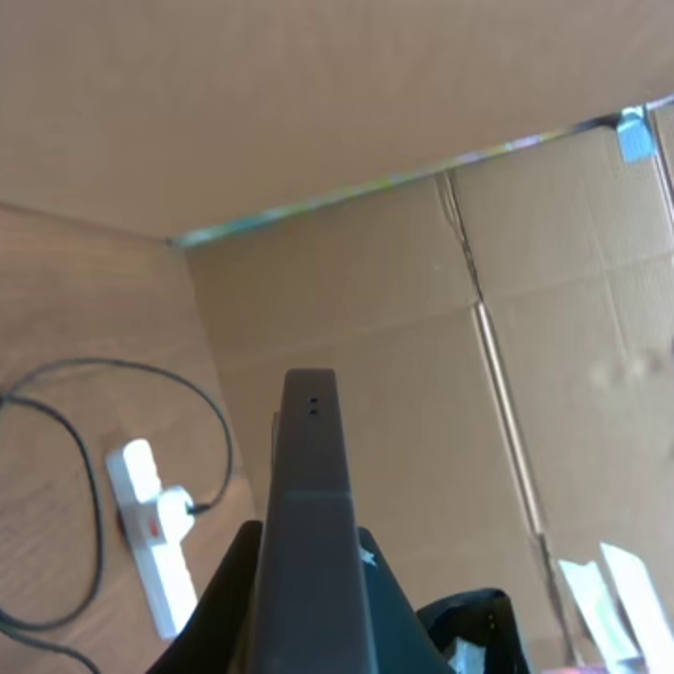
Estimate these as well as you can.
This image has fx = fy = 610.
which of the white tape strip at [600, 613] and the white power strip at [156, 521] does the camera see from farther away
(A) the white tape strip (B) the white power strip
(A) the white tape strip
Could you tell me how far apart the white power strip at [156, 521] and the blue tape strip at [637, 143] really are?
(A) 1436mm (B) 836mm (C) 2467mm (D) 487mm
(B) 836mm
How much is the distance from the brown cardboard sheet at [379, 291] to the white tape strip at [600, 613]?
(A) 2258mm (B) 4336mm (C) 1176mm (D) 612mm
(D) 612mm
